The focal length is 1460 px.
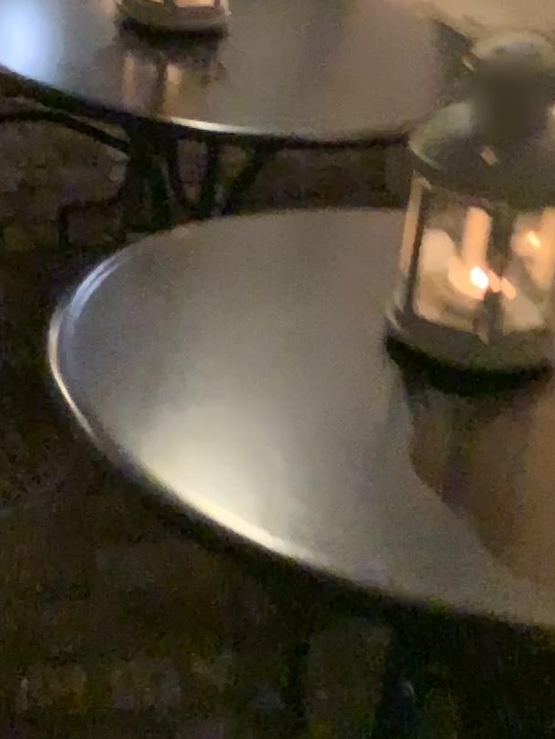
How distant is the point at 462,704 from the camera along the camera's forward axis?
1671 millimetres

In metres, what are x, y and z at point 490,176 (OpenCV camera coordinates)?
(0.13, -0.12, 0.89)

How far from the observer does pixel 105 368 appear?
90cm

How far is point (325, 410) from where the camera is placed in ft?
2.87

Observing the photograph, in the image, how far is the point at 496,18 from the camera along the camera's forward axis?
7.21ft

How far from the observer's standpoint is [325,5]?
1.66 m

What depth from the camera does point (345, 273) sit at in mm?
1075

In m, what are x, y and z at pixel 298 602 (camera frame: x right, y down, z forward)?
(0.03, 0.29, 1.85)

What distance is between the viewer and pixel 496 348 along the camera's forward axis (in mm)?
939

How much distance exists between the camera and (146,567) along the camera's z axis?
1937mm

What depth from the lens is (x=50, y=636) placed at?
70.8 inches

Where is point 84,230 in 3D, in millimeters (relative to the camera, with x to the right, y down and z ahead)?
(-349, -251, 2644)
